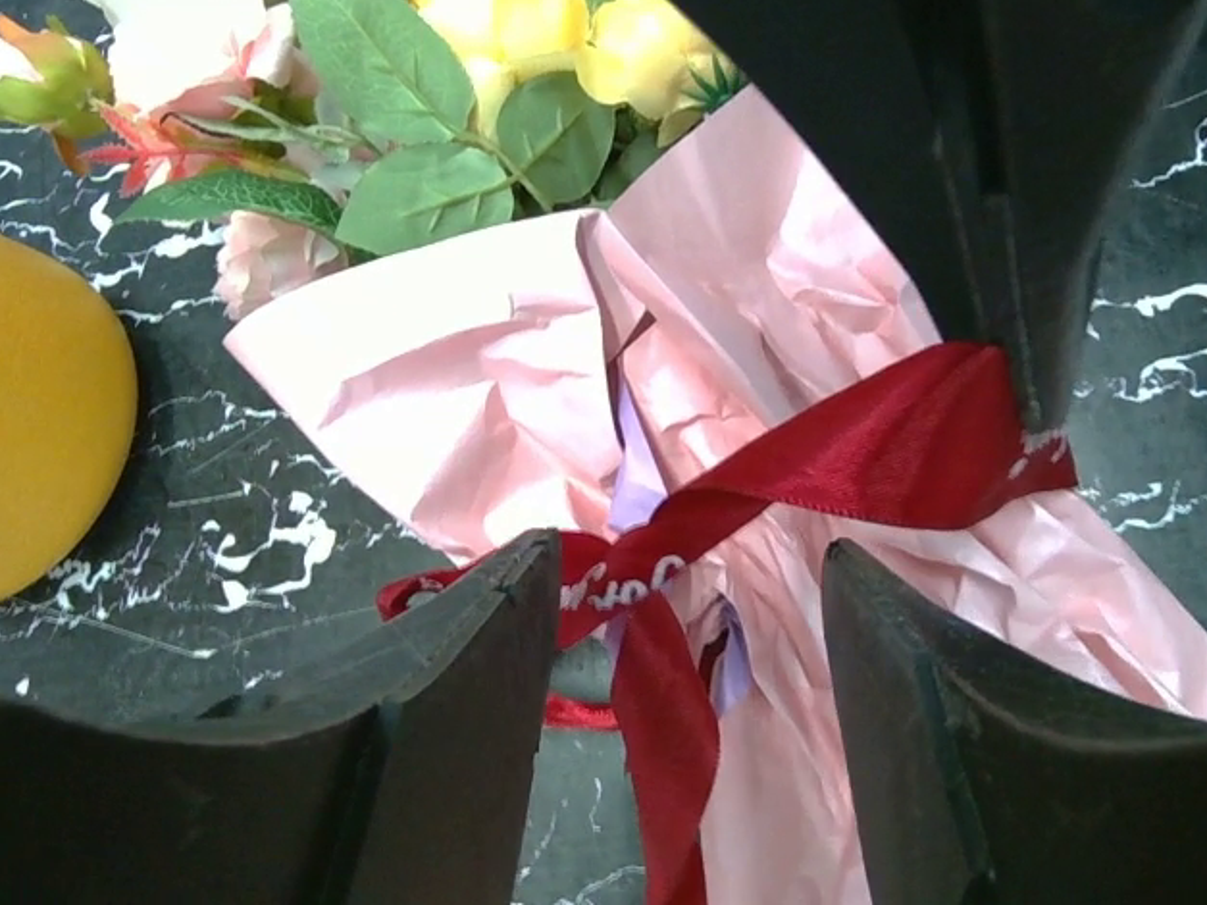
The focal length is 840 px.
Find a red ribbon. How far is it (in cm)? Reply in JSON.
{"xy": [905, 453], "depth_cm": 11.2}
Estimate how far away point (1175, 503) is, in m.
0.23
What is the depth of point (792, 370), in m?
0.20
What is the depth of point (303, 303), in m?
0.19
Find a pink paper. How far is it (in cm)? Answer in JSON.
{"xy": [430, 361], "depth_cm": 19.5}
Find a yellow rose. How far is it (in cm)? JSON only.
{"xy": [640, 56], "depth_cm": 20.4}
